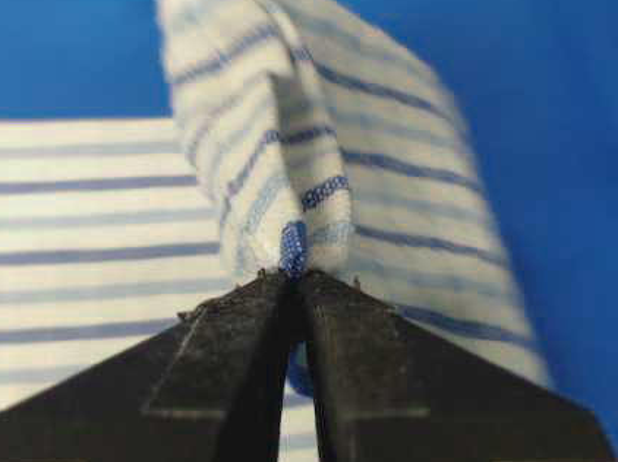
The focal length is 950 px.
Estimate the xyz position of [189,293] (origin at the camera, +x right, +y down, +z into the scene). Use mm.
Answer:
(-39, 21, 314)

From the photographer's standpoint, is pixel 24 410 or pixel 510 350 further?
pixel 510 350

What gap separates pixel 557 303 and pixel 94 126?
0.177m

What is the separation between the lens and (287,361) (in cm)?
14.8

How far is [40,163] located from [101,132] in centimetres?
2.5

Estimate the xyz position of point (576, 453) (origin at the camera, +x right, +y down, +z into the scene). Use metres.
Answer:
(0.022, 0.019, 0.079)

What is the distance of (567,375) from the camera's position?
1.018 ft

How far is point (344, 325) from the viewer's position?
0.120 m

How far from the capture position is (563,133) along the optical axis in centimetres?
36.1

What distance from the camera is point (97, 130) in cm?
35.0

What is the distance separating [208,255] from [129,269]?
2.7cm

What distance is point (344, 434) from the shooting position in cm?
8.7

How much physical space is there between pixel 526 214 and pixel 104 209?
0.489ft

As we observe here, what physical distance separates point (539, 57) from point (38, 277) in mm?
210

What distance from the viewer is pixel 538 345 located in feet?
1.033

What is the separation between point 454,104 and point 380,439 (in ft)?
0.969

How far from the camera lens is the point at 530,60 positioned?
14.93 inches

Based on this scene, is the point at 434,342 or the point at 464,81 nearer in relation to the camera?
the point at 434,342

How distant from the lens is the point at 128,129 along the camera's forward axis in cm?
34.8

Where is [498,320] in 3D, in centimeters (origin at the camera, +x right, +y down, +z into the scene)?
(6.2, 3.0, 31.1)

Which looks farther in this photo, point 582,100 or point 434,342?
point 582,100
